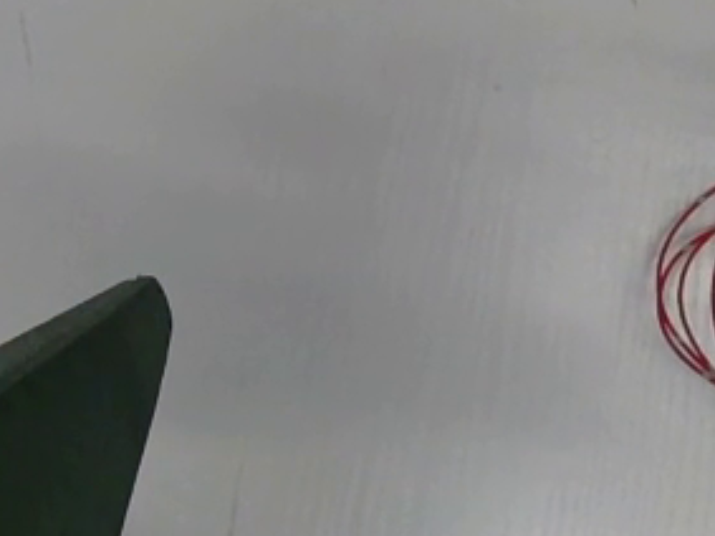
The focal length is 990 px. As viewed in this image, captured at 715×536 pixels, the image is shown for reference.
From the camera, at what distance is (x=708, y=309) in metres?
0.293

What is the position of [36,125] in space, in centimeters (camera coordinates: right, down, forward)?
(-10.3, -4.5, 31.9)

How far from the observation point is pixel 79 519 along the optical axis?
123mm

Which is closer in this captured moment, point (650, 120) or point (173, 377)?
point (650, 120)

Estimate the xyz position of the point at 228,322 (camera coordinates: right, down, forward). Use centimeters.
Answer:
(-4.2, 1.7, 31.3)

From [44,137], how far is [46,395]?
0.223 m

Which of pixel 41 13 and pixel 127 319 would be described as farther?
pixel 41 13

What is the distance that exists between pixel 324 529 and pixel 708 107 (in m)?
0.174

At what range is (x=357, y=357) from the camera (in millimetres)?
309

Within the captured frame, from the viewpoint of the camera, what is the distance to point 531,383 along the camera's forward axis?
30.1cm

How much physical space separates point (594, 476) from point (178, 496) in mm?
128

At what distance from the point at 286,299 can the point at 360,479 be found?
0.195ft

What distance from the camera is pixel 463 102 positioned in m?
0.300

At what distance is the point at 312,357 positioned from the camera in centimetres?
31.1

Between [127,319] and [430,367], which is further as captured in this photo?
[430,367]

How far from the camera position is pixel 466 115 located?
11.80 inches

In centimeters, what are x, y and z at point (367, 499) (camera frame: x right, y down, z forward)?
(0.1, 7.1, 31.1)

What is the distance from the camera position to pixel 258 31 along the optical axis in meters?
0.307

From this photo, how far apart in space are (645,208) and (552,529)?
0.331 feet

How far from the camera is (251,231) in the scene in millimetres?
311

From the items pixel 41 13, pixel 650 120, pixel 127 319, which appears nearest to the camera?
pixel 127 319

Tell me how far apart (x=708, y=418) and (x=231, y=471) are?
0.481 ft

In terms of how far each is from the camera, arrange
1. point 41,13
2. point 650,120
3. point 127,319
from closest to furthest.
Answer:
point 127,319 → point 650,120 → point 41,13
